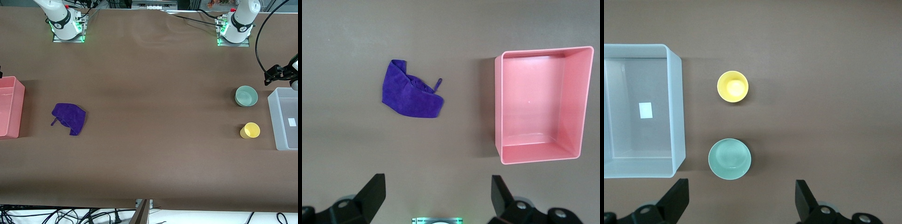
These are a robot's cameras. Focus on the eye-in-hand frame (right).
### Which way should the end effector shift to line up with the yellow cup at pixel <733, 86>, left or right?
Should be left.

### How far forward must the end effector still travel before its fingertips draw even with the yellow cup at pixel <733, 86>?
14.9 in more.

